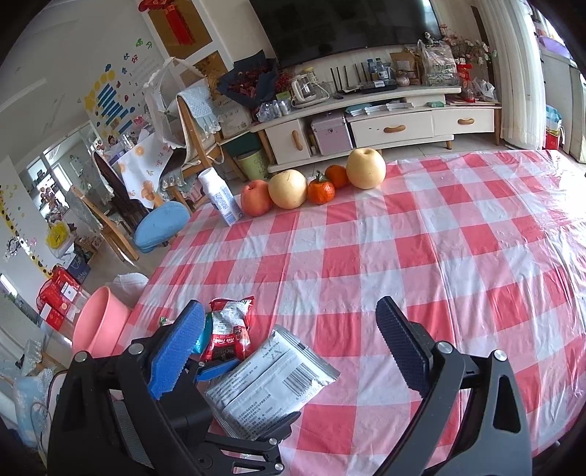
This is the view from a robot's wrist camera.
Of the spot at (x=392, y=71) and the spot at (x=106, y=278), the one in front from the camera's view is the spot at (x=392, y=71).
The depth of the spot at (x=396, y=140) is 121.9 centimetres.
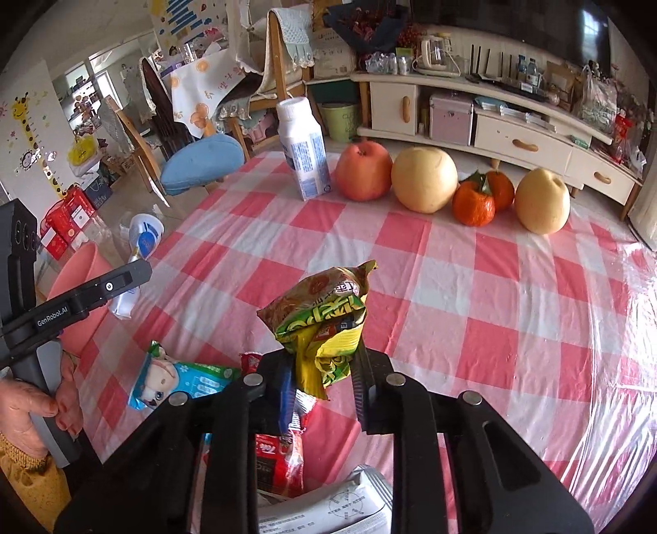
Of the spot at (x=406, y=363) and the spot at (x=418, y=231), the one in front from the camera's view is the spot at (x=406, y=363).
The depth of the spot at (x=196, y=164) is 61.9 centimetres.
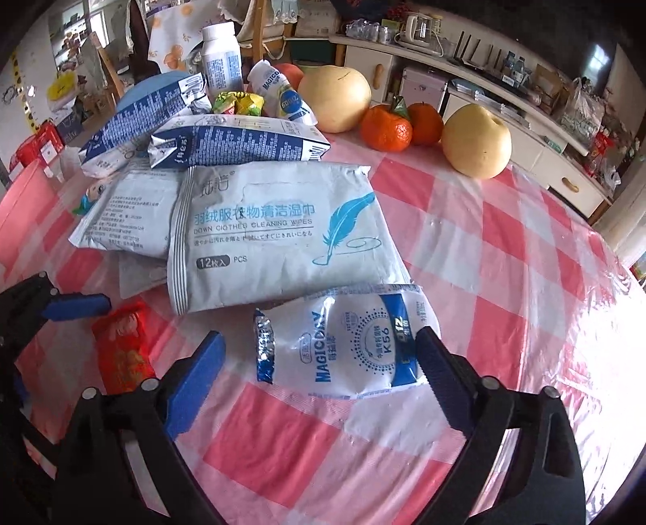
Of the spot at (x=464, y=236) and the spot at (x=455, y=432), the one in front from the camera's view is the spot at (x=455, y=432).
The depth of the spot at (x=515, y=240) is 17.9 centimetres.
